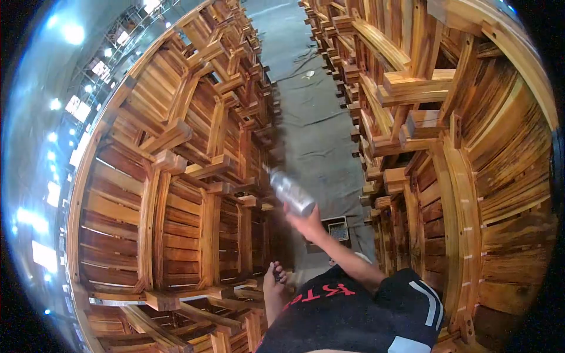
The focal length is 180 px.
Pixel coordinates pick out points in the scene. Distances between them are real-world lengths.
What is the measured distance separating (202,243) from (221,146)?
1.639ft

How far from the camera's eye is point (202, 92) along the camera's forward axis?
896 mm

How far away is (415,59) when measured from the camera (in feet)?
0.893

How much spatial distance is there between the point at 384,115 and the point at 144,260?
100.7cm

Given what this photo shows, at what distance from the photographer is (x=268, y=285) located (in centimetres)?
47.7

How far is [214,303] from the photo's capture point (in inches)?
31.44

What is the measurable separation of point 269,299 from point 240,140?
38.91 inches

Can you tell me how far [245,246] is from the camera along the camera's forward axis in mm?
1003

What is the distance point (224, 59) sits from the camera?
1.179 meters

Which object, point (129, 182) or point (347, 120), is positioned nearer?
point (129, 182)

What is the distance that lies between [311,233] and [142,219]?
1.660 ft

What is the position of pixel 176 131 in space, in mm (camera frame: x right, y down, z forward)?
(-413, -149, 572)

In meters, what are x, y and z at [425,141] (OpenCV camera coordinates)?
(0.308, -0.067, 0.314)

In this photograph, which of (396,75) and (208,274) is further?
(208,274)

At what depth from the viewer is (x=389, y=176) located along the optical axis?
0.552m

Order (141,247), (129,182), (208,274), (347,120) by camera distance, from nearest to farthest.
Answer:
(141,247), (129,182), (208,274), (347,120)

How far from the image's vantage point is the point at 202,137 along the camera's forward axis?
32.98 inches

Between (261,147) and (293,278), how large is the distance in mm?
1103

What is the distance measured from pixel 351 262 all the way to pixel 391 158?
54.9cm

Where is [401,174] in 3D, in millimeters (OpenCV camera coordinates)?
(386, 9, 526)

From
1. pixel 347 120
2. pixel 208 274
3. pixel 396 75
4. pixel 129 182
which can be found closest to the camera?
pixel 396 75

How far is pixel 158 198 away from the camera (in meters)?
0.488
